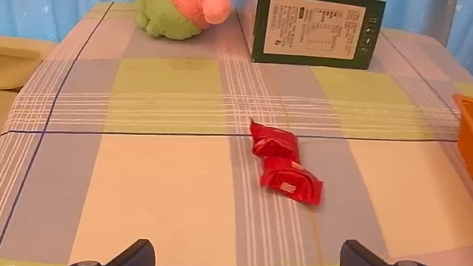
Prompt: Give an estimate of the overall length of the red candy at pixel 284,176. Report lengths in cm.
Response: 6.4 centimeters

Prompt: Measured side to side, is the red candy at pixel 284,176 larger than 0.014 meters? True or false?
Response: true

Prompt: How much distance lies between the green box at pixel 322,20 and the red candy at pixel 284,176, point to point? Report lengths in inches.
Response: 11.4 inches

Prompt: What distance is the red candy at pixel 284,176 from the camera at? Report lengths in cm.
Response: 36.0 centimeters

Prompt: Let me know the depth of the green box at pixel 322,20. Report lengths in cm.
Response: 52.6 centimeters

